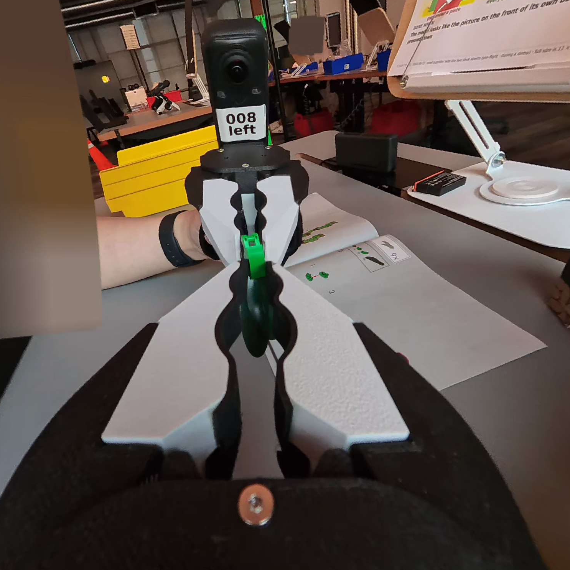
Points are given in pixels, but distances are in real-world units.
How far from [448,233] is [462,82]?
14.3cm

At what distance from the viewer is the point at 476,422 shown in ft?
0.609

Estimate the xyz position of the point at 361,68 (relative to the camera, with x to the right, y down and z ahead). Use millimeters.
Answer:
(588, -1734, 2579)

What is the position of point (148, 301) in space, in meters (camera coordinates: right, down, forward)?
(-0.160, 0.020, 0.342)

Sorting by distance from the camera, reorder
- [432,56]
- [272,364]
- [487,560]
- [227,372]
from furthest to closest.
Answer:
[432,56]
[272,364]
[227,372]
[487,560]

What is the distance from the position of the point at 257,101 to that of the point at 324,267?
0.536ft

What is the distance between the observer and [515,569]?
0.159ft

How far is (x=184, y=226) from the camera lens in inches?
13.16

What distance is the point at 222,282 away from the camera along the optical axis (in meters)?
0.113

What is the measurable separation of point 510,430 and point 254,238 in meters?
0.175

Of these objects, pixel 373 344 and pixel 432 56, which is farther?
pixel 432 56

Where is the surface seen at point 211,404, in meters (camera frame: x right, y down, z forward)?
(-0.017, 0.027, 0.069)

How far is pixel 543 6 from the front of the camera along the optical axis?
262mm

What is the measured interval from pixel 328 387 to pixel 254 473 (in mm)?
136

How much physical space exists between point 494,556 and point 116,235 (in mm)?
396

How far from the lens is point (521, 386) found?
0.655ft

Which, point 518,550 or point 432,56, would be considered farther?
point 432,56

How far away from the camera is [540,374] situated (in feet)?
0.671

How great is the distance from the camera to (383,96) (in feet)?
11.674

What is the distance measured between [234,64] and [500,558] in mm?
263

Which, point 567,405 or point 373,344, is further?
point 567,405

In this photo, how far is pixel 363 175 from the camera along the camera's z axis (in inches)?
22.03

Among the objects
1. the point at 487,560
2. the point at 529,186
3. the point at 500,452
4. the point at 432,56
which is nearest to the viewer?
the point at 487,560
